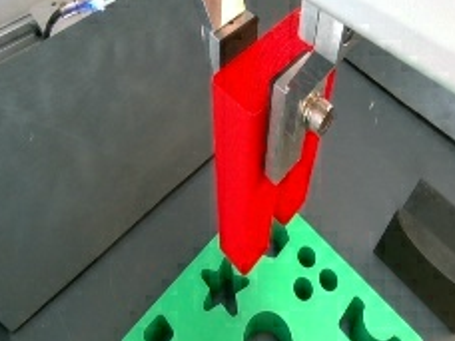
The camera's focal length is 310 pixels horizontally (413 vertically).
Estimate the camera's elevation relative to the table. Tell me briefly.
The camera is at 38.2 centimeters.
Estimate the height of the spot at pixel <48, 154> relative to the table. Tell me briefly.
Its height is 10.5 centimeters.
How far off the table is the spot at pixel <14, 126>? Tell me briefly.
It's 13.6 centimeters up.
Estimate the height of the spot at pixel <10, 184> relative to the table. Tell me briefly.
Its height is 10.5 centimeters.
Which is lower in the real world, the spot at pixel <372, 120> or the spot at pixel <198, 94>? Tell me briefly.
It's the spot at pixel <372, 120>.
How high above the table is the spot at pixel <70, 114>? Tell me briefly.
Its height is 11.8 centimeters.
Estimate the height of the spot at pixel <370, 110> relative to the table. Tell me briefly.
Its height is 0.0 centimeters.
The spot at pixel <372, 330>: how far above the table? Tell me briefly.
Its height is 5.0 centimeters.
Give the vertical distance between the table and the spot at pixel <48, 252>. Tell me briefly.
It's 4.2 centimeters up.
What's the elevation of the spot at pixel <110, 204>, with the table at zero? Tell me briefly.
Its height is 3.5 centimeters.
